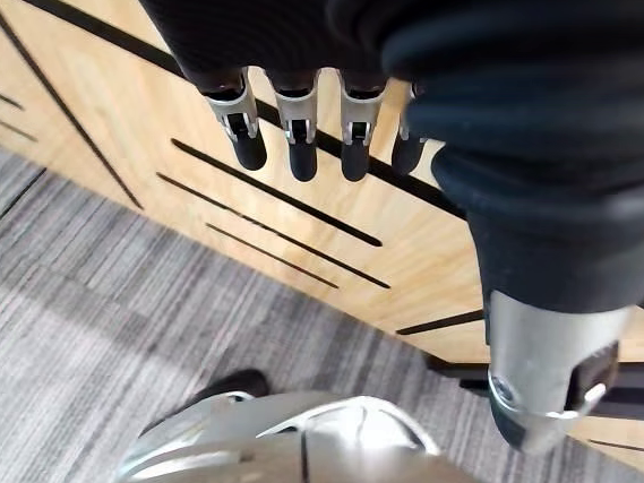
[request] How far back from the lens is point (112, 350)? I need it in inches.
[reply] 24.4
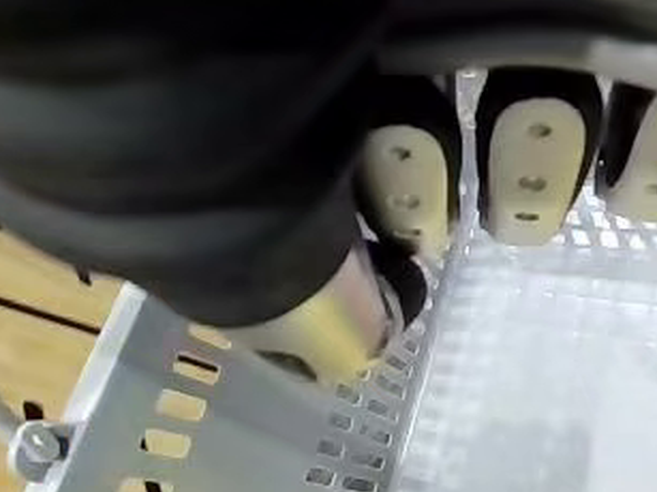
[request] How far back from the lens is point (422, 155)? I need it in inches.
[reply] 3.5
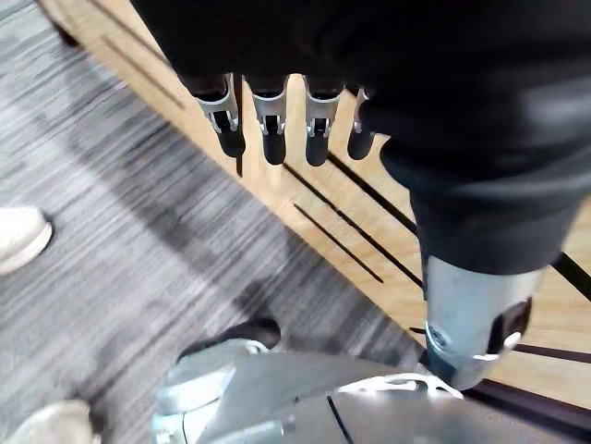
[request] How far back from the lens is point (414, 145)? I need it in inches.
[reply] 2.8
